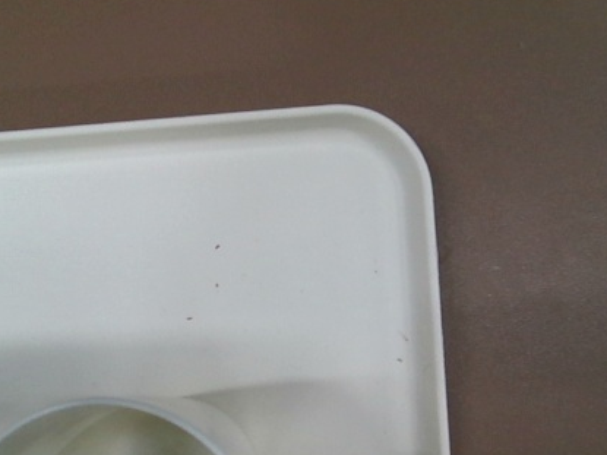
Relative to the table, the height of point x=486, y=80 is zero centimetres.
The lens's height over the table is twenty-one centimetres.
